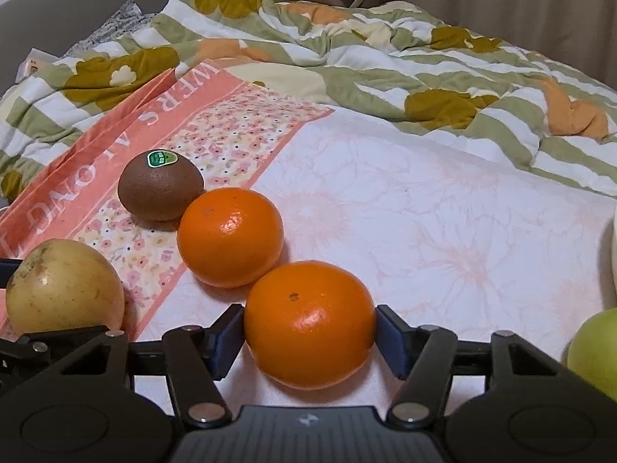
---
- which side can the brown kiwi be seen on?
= left
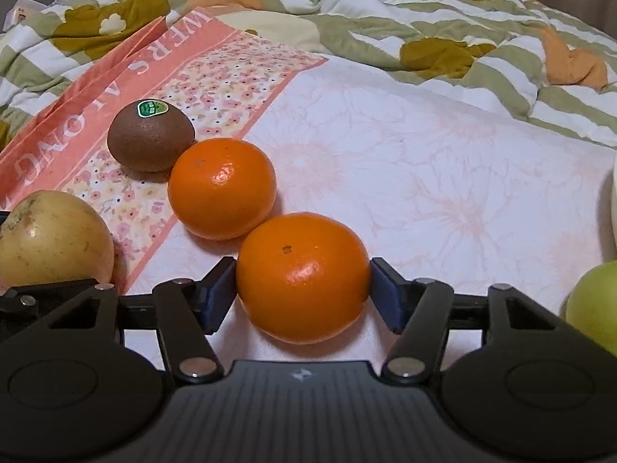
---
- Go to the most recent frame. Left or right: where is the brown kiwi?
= left
